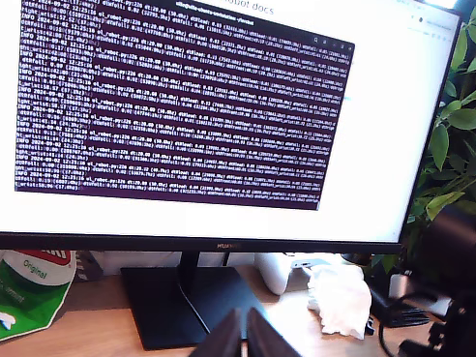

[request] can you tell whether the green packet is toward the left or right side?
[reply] Left
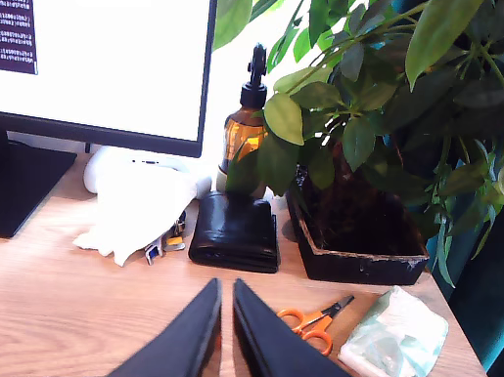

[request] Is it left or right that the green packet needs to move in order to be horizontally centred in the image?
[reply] Left
